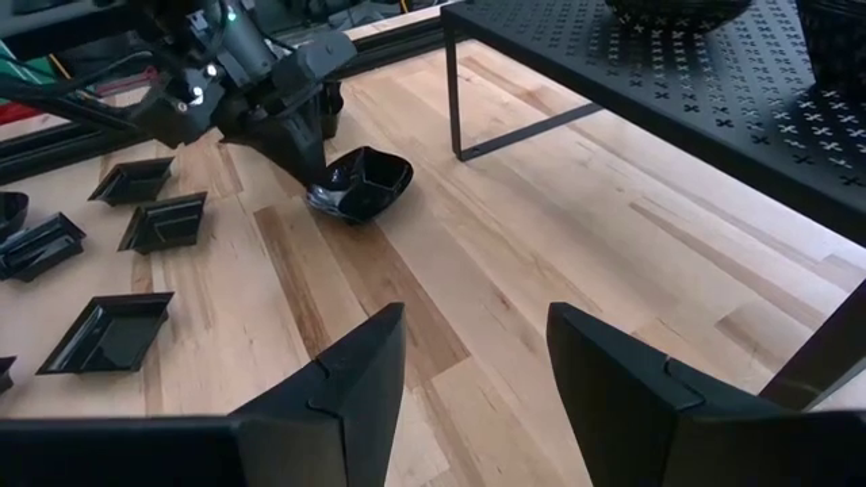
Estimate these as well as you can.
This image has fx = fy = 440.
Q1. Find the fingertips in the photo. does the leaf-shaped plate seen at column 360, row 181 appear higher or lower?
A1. higher

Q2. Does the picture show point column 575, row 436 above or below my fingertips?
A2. below

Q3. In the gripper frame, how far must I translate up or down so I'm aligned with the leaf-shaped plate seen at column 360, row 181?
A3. 2.5 cm down

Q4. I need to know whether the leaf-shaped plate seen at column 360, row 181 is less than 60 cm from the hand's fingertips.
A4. yes

